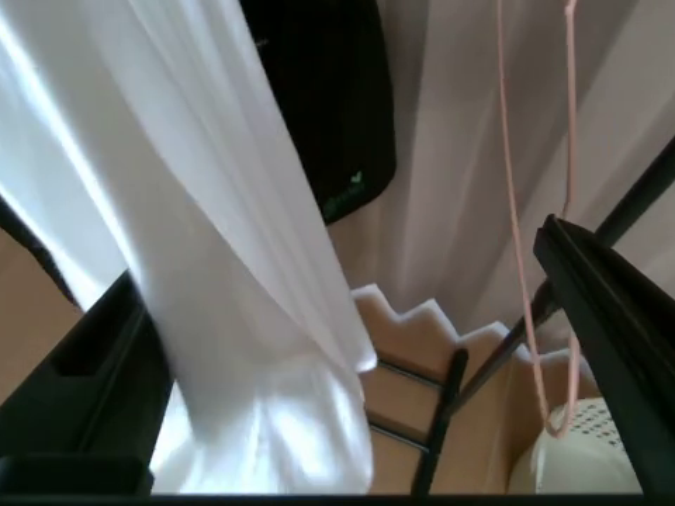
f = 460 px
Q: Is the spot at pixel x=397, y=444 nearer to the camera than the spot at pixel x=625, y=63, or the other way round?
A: The spot at pixel x=625, y=63, by the look of it.
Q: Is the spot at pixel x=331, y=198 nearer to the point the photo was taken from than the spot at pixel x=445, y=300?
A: yes
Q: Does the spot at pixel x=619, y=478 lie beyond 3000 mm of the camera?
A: no
